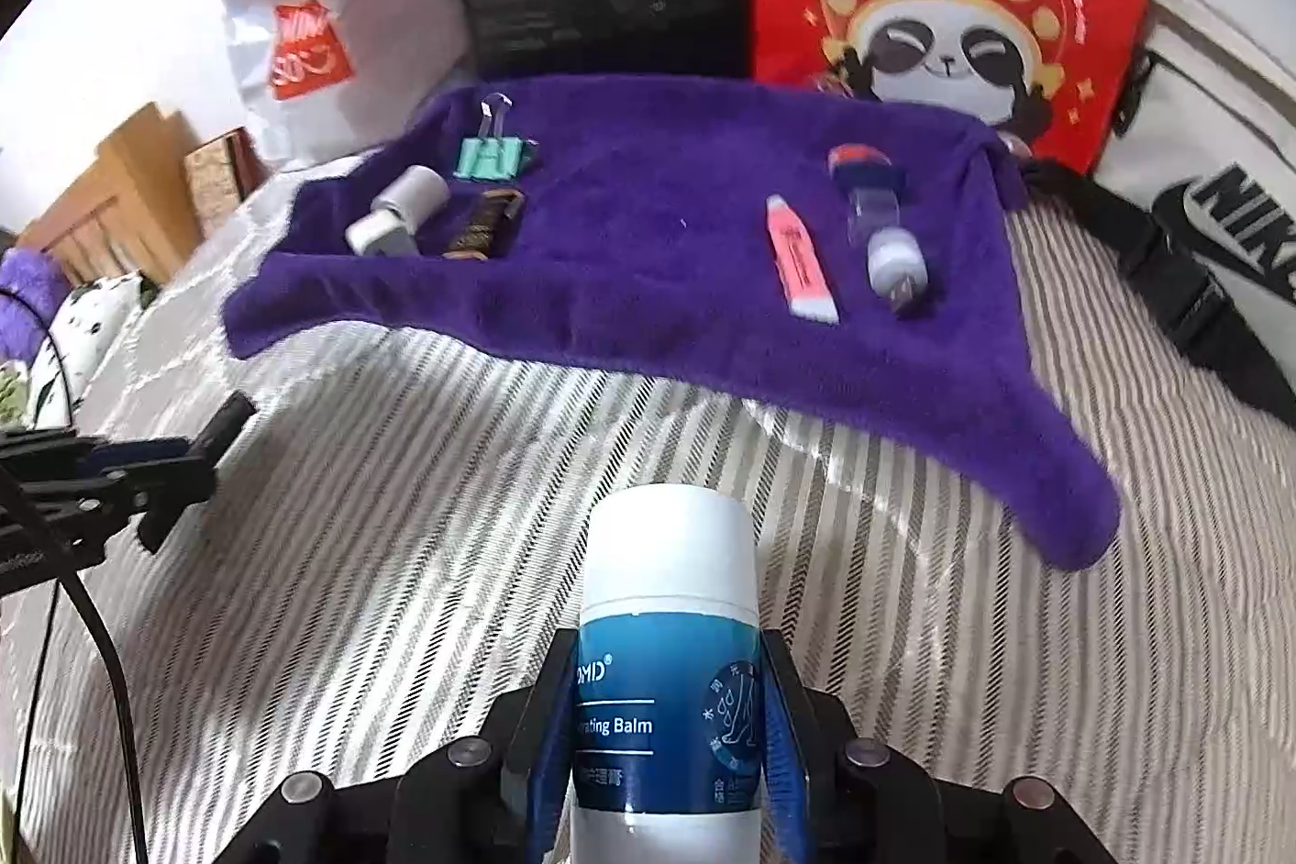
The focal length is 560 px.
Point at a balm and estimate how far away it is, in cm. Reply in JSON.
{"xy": [668, 684], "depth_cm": 9.0}
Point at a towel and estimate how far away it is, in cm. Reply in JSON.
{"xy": [659, 262], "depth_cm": 22.0}
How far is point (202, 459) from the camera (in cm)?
16.7
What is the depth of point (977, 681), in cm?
13.5
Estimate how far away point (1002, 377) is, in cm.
13.8
